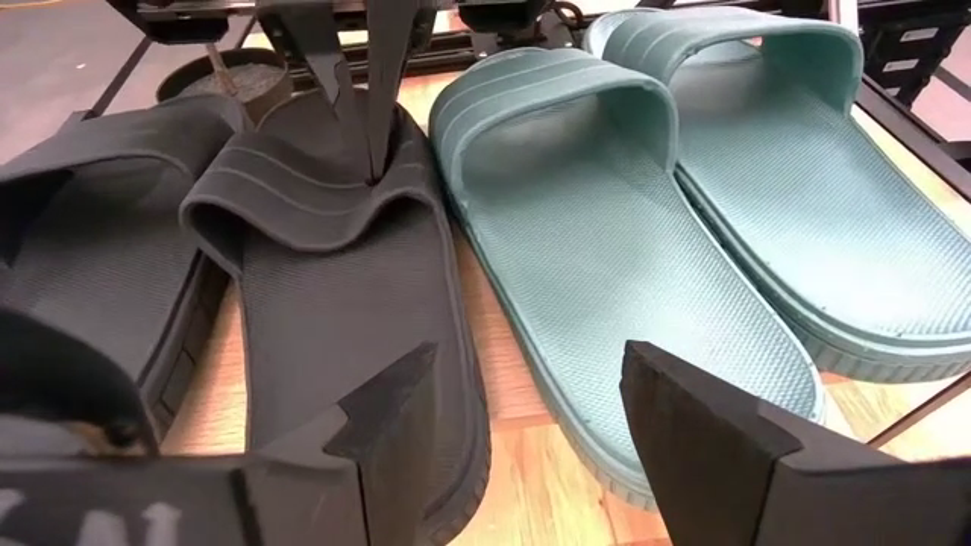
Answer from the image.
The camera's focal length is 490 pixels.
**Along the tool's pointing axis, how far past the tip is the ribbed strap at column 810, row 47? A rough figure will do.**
roughly 0.17 m

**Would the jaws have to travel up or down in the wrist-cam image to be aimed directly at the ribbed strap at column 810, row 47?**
up

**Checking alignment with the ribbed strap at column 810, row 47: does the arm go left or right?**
right

